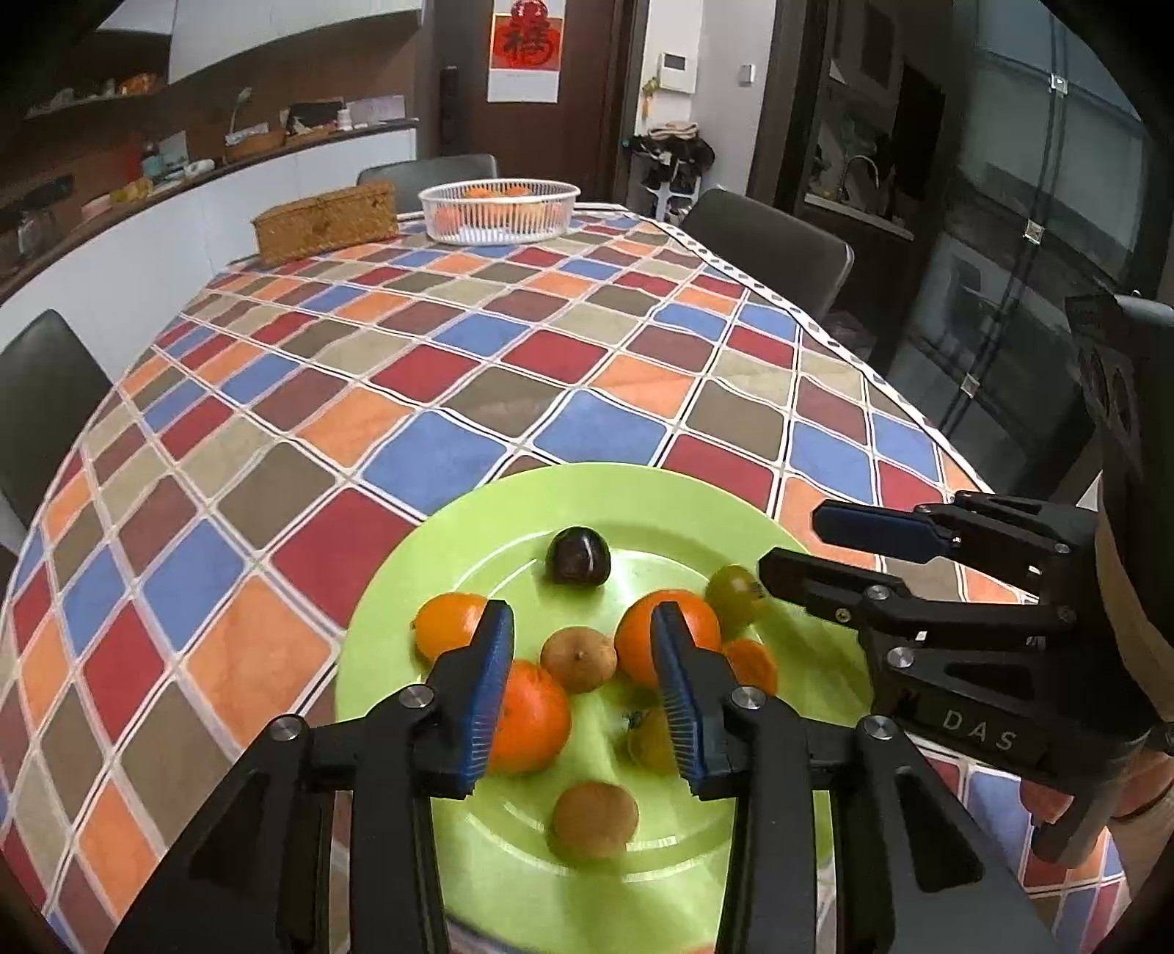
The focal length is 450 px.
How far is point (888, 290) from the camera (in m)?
1.902
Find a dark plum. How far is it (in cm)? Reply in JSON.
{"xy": [578, 556], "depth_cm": 18.6}
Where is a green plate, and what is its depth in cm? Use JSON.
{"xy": [470, 573], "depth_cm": 19.0}
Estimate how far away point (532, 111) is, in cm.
152.1
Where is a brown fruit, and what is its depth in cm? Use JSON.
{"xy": [578, 659], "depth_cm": 15.4}
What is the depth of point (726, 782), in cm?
6.5
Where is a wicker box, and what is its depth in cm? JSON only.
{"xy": [323, 220], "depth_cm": 54.1}
